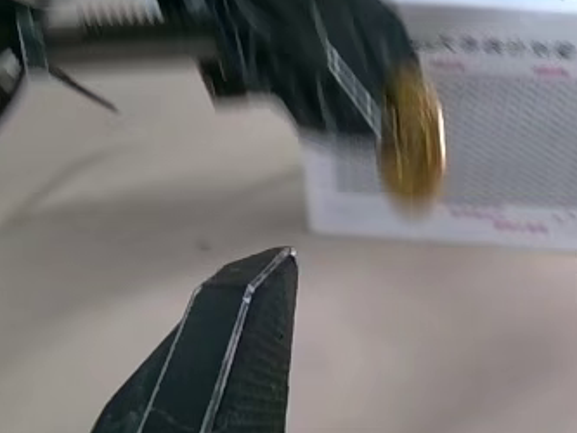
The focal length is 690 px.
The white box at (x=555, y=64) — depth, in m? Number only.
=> 0.331
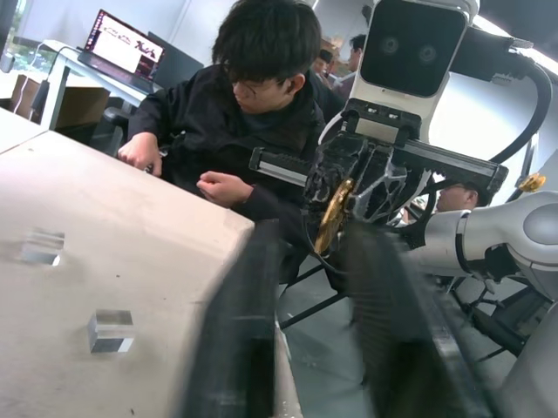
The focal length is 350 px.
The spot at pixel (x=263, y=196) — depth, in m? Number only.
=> 0.861
